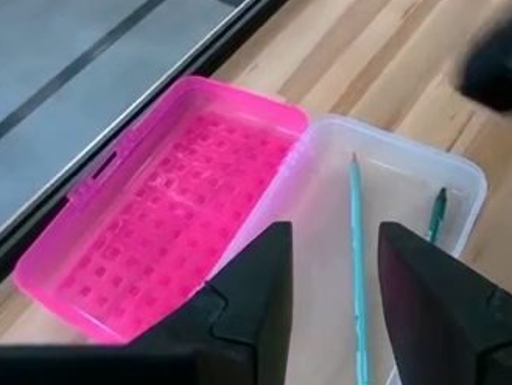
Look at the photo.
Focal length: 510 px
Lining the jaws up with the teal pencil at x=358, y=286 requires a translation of 3 cm right and 14 cm down.
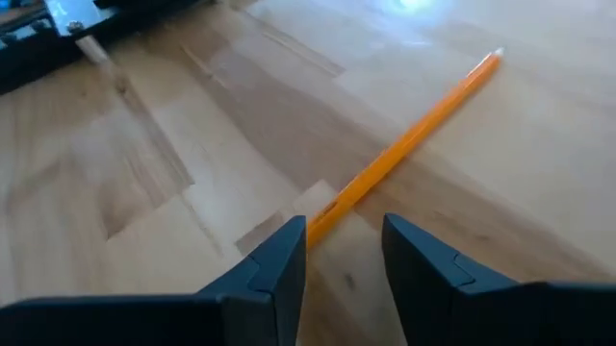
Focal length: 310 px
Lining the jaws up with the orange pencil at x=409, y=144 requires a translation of 3 cm right and 2 cm up.
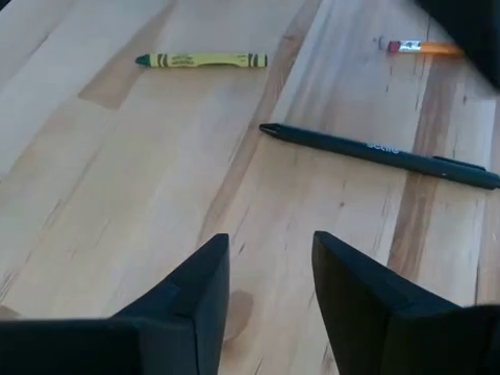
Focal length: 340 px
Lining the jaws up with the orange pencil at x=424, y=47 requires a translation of 12 cm right and 7 cm up.
